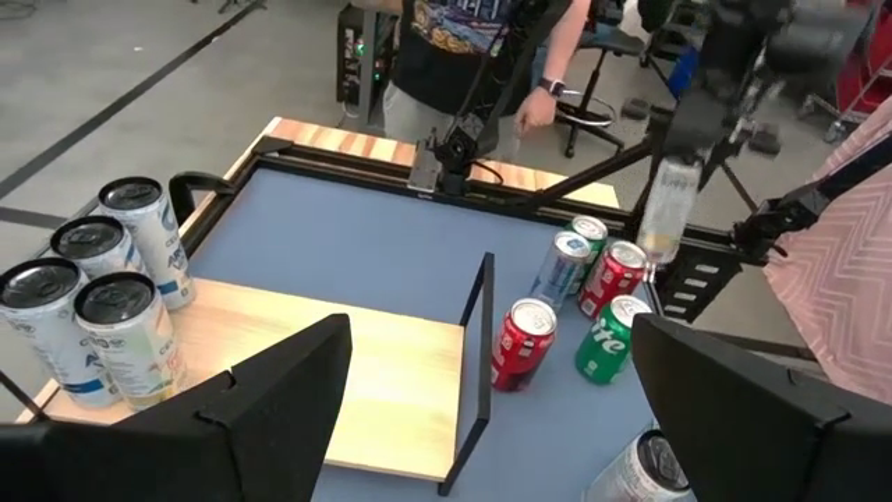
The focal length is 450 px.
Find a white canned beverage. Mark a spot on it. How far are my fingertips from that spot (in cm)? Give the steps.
Where the fingertips would meet: at (491, 334), depth ≈ 11.0 cm
White canned beverage: at (666, 209), depth ≈ 60.3 cm
Ahead = object depth - fingertip depth = 60.3 - 11.0 = 49.3 cm
Right of the fingertips ≈ 28.1 cm
Down from the fingertips ≈ -8.1 cm
Distance = √(ahead² + right² + down²) = √(49.3² + 28.1² + (-8.1)²) = 57.3 cm
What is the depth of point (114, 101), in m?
2.258
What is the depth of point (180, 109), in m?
2.326
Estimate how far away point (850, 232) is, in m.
1.769
